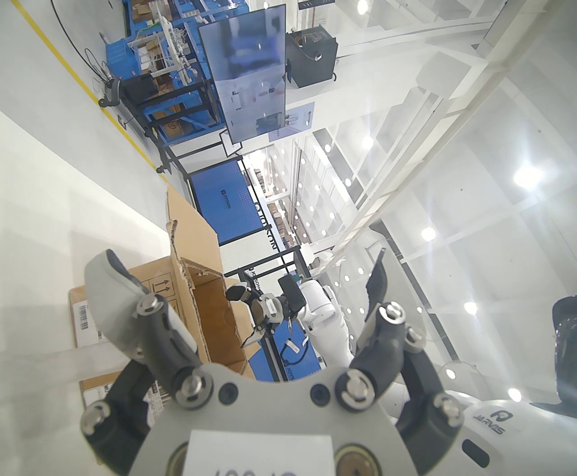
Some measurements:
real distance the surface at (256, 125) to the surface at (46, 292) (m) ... 3.27
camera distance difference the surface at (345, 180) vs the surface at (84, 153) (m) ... 4.13
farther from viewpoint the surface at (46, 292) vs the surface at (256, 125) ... surface at (256, 125)
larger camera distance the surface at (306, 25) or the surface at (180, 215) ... surface at (306, 25)
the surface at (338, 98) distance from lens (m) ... 3.44
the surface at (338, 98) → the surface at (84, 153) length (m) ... 3.55
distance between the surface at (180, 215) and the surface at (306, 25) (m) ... 4.70
